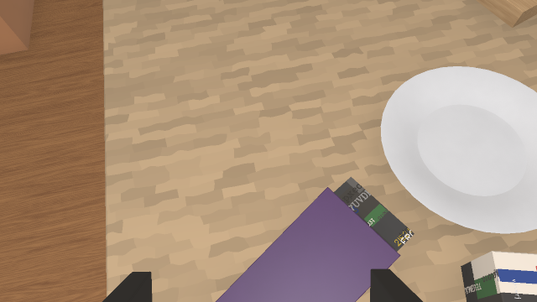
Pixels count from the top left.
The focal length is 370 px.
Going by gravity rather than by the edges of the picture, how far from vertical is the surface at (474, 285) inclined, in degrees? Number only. 0
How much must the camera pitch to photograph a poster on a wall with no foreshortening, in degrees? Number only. 62
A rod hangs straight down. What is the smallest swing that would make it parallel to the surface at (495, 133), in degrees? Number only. 90
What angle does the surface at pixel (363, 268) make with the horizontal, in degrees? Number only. 18
